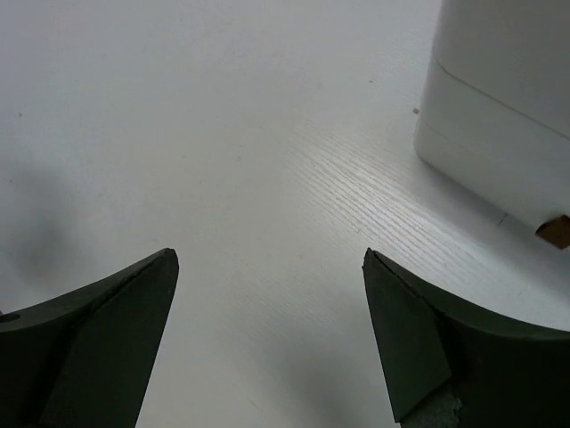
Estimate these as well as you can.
**In this picture, how far from the camera is pixel <498, 45>?
a. 7.6 centimetres
b. 14.4 centimetres**
b

**Guess how far pixel <378, 171> is from the lens.
a. 33.8 centimetres
b. 15.7 centimetres**
a

**Is pixel <114, 293> at a shallower depth than pixel <298, 65>?
a. No
b. Yes**
b

**If you stretched a string from pixel <381, 411> straight to pixel <114, 293>, how long would it be?
a. 29.1 centimetres
b. 57.5 centimetres
c. 113.5 centimetres
d. 14.8 centimetres**
a

**I'd like to know which is nearer the camera: pixel <381, 411> or pixel <536, 17>.
a. pixel <536, 17>
b. pixel <381, 411>**
a

**Checking: how far is pixel <253, 40> from my camera right now?
a. 69.6 centimetres
b. 40.0 centimetres**
b

**If you stretched a string from pixel <298, 65> straight to pixel <378, 171>, how long would it be?
a. 14.9 centimetres
b. 20.9 centimetres**
a

